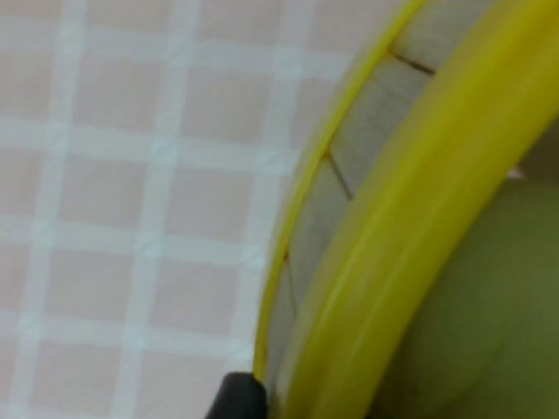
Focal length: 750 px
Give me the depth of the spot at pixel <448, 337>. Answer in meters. 0.110 m
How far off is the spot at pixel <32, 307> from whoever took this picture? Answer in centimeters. 31.9 cm
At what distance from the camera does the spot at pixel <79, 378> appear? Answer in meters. 0.319 m
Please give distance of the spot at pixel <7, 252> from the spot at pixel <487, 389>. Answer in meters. 0.253 m
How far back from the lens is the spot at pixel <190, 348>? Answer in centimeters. 31.5 cm
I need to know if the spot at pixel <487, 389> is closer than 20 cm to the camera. yes
